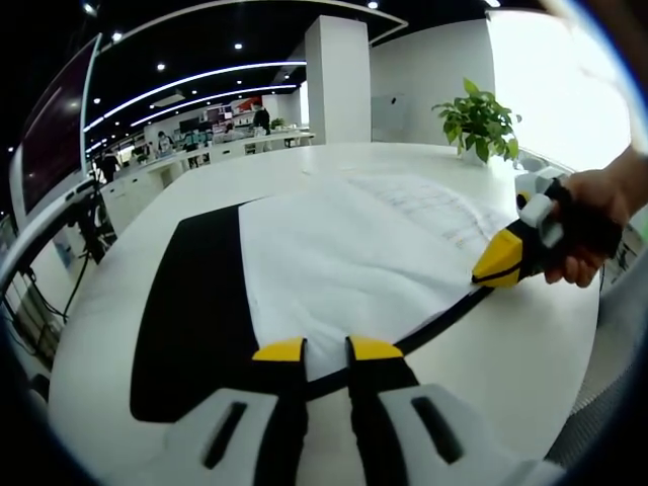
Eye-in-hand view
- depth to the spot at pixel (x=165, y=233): 0.271 metres
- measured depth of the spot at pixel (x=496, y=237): 0.135 metres
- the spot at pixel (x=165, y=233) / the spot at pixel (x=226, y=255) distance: 0.164 metres
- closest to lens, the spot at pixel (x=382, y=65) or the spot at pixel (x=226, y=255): the spot at pixel (x=226, y=255)
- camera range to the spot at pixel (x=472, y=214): 0.247 metres
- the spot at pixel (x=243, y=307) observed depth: 0.151 metres
